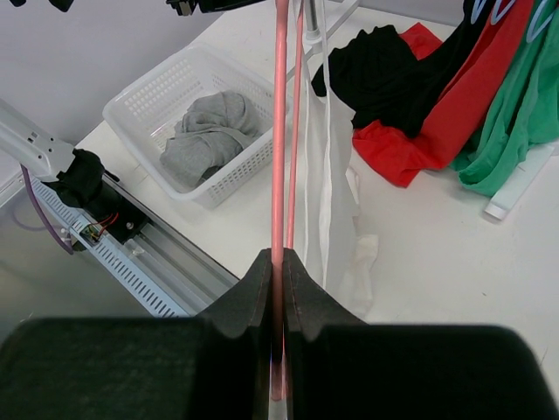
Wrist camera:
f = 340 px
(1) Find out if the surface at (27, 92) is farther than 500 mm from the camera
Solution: yes
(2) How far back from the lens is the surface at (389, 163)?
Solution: 585 mm
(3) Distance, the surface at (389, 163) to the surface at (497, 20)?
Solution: 296 mm
